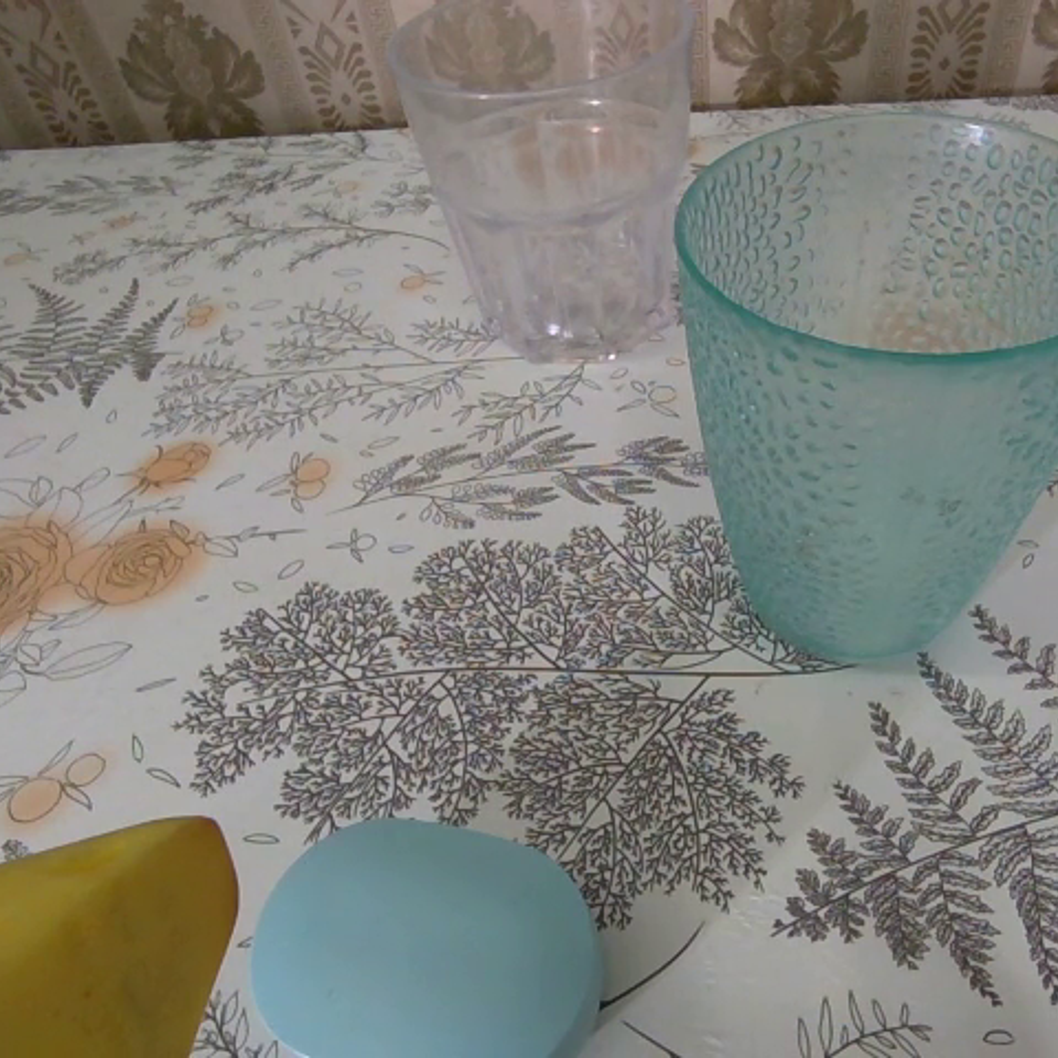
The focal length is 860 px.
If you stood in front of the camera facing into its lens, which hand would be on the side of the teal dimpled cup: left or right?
left
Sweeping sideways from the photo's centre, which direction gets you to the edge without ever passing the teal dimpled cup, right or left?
left
